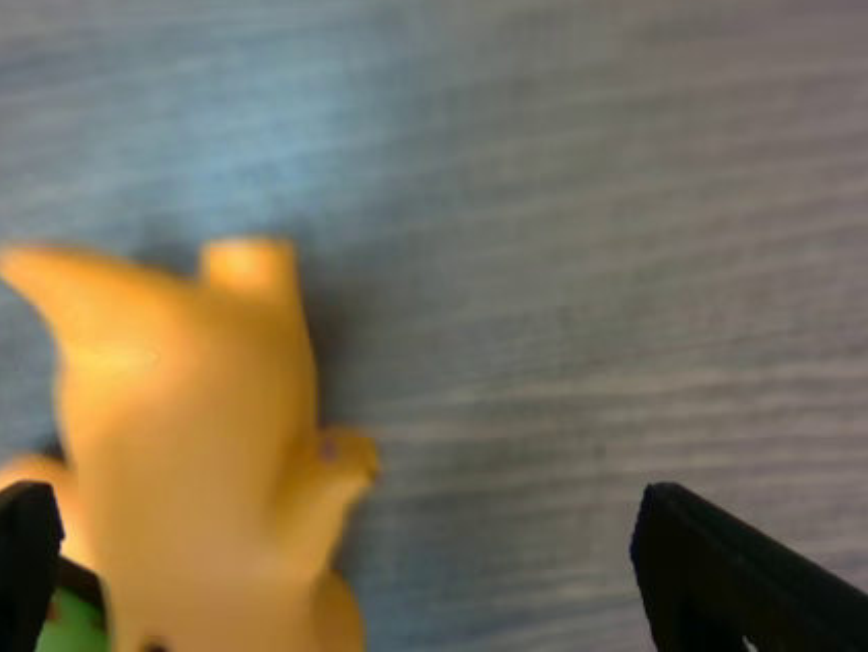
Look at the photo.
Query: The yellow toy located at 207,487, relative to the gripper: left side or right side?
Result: The answer is left.
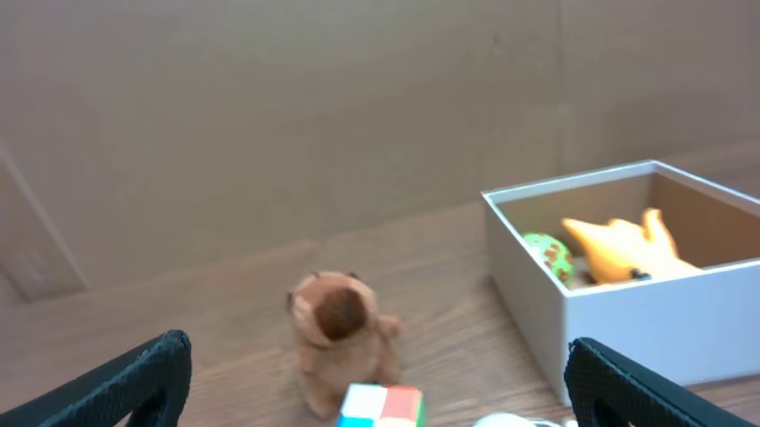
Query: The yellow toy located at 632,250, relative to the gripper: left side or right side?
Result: The answer is right.
